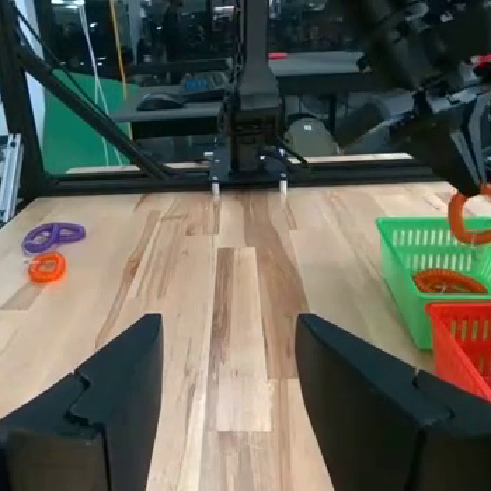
Question: To set a sponge in the same half of the image as the orange keychain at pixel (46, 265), should the robot put it in the left or right half?
Answer: left

Question: After a top-bottom mirror of this image, would the orange keychain sit in the right or left half?
Answer: left

